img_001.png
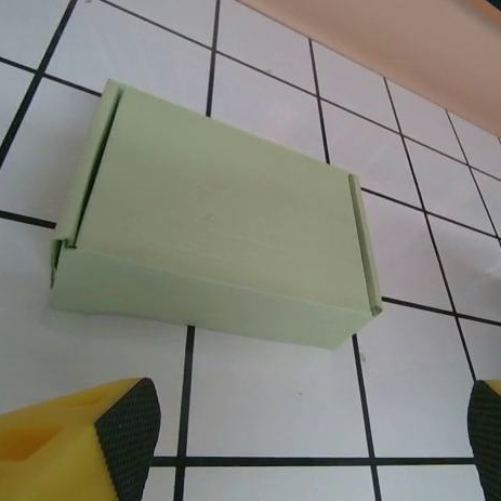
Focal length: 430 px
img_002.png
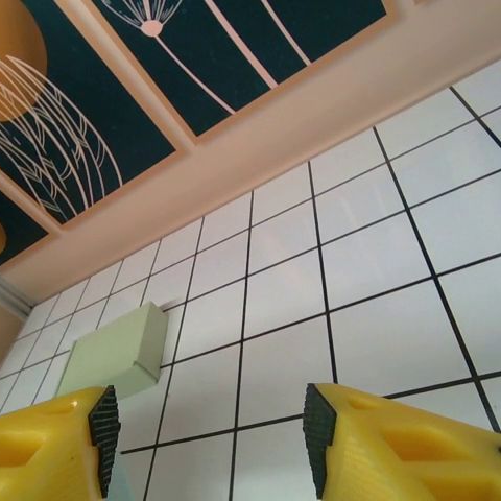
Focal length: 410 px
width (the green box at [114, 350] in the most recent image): 16.2 cm
